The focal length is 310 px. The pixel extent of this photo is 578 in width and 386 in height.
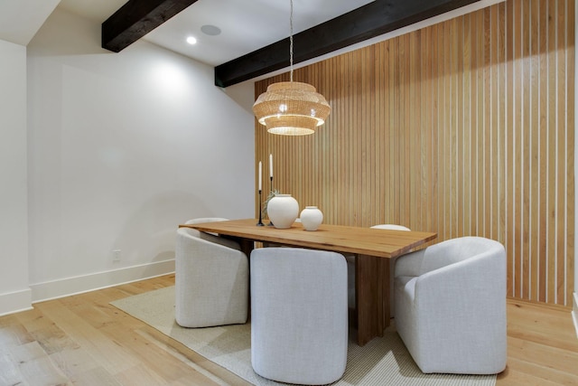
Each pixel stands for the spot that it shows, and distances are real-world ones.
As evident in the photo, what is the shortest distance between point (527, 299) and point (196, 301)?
9.29 ft

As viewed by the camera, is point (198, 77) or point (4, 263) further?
point (198, 77)

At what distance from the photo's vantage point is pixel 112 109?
11.0 feet

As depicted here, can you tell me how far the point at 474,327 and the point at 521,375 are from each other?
1.31 ft

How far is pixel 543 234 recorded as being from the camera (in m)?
2.67

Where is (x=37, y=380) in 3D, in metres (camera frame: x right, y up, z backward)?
(-1.35, -1.00, -1.67)

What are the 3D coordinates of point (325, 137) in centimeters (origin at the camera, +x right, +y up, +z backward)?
(49, 74, -417)

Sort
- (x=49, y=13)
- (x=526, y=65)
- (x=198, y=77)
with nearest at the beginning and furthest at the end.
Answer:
(x=49, y=13)
(x=526, y=65)
(x=198, y=77)

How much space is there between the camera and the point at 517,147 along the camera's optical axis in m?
2.78

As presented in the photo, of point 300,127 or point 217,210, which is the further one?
point 217,210

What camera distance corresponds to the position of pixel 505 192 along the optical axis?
2852 mm

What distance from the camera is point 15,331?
224cm

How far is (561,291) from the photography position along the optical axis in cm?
261

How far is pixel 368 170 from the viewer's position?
12.3ft

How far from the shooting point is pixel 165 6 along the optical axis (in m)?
2.58

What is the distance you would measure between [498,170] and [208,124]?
3486 mm

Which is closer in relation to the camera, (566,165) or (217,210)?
(566,165)

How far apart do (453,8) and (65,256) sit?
413 cm

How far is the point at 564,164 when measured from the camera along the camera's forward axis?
2574mm

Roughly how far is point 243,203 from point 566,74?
3934 mm

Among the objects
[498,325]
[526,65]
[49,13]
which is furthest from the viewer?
[526,65]

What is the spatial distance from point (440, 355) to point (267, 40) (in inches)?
138

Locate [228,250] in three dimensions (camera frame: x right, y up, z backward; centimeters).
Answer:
(-46, -43, -232)
